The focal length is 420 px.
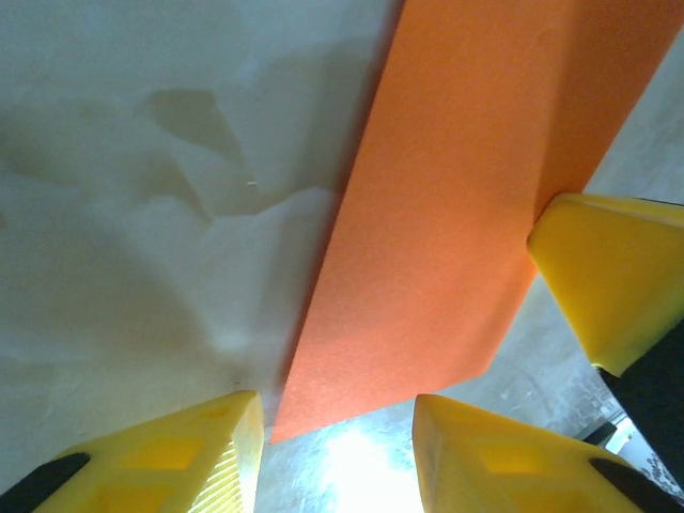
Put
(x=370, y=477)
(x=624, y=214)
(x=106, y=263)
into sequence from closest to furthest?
(x=106, y=263) → (x=624, y=214) → (x=370, y=477)

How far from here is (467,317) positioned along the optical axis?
0.440 ft

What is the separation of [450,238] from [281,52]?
6.4 cm

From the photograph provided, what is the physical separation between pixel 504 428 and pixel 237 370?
0.054 m

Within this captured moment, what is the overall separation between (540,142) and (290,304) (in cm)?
7.6

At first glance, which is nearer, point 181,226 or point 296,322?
point 181,226

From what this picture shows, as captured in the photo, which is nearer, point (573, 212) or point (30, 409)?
point (30, 409)

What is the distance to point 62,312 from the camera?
6.3 cm

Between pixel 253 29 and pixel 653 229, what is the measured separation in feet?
0.266

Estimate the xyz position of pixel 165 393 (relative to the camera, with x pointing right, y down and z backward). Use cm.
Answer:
(-3.3, 2.6, -8.2)

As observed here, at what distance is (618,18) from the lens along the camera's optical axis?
0.332ft

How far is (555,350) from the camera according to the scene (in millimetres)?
211

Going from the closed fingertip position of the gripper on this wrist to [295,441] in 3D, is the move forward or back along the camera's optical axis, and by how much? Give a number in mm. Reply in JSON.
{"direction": "forward", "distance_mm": 23}

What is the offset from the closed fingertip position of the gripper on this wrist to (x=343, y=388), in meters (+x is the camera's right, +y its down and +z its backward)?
(0.002, 0.001, -0.022)

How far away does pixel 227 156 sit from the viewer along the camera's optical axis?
0.213 feet

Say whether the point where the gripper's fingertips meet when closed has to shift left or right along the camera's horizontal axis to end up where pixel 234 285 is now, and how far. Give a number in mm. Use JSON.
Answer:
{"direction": "left", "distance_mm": 19}

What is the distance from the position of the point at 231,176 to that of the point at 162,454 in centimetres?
4.9

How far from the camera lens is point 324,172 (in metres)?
0.077

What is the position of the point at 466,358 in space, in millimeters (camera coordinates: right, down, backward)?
(47, 35, -151)

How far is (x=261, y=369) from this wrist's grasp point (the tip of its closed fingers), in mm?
20

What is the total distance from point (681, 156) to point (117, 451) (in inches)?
8.79

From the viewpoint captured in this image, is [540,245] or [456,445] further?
[540,245]

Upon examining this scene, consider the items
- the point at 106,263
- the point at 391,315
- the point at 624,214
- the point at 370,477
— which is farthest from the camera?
the point at 370,477

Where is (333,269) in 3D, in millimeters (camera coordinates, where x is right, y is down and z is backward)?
(0, 2, -90)

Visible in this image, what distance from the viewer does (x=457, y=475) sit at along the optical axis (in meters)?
0.063

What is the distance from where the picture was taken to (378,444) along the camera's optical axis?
148 millimetres

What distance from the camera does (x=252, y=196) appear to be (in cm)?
7.1
